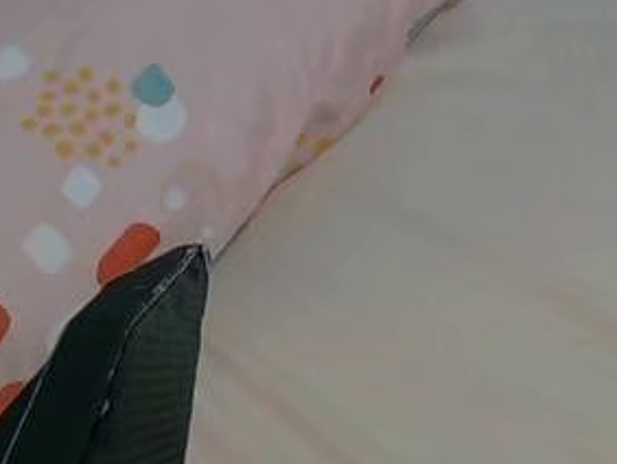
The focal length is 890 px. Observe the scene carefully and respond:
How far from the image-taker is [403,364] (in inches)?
18.57

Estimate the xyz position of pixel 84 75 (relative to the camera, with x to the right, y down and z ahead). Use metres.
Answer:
(-0.117, -0.083, 0.477)

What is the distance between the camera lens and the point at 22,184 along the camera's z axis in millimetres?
436

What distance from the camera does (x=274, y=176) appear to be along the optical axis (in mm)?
534

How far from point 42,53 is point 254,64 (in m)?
0.117

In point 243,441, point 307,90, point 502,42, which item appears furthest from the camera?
point 502,42

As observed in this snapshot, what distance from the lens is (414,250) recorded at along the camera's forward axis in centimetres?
52.5

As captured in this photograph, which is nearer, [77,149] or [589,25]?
[77,149]

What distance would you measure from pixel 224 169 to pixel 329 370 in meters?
0.124

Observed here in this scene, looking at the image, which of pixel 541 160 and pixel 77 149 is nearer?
pixel 77 149

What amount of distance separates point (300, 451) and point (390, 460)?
0.142 feet

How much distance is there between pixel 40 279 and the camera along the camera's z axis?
16.84 inches

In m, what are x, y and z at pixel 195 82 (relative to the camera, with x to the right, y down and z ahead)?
(-0.062, -0.084, 0.502)

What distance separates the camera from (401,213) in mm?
547

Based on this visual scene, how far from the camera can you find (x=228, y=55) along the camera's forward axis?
0.519 meters

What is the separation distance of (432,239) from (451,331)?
0.067m

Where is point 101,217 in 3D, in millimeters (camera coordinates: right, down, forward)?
(-100, -8, 450)

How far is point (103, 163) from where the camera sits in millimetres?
460

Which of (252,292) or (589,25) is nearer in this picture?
(252,292)

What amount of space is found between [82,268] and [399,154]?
0.228 meters

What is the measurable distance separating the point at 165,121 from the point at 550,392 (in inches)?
9.71

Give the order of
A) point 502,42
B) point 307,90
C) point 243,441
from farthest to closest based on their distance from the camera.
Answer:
point 502,42
point 307,90
point 243,441

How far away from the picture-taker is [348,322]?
49.3 cm
